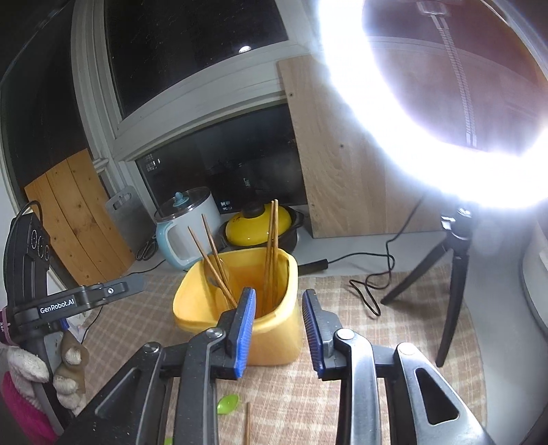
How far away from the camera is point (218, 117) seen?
1.479 feet

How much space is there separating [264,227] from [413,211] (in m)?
0.332

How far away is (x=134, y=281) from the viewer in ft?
0.548

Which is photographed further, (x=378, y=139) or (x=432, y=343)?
(x=378, y=139)

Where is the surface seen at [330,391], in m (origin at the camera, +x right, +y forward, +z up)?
(0.071, 0.217, -0.200)

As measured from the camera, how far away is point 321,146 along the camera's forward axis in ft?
1.277

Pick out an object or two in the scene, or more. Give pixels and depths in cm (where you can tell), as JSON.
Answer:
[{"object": "tripod", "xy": [458, 279]}, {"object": "cable", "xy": [373, 281]}, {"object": "green spoon", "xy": [228, 404], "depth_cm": 22.1}, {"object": "chopstick", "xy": [247, 424]}]

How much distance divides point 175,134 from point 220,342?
23.60 inches

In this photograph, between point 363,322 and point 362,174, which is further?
point 362,174

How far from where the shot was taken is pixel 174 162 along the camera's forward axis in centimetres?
60.5

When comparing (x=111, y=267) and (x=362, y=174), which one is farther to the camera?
(x=111, y=267)

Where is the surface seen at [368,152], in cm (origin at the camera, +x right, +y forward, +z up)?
(18.4, 36.6, 17.2)

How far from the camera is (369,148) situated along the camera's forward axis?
0.363m

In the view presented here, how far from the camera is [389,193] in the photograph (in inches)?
15.56

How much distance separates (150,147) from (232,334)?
0.680m

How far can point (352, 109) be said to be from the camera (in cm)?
33.2

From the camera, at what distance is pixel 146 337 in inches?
13.85

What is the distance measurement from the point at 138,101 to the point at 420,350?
2.944 feet
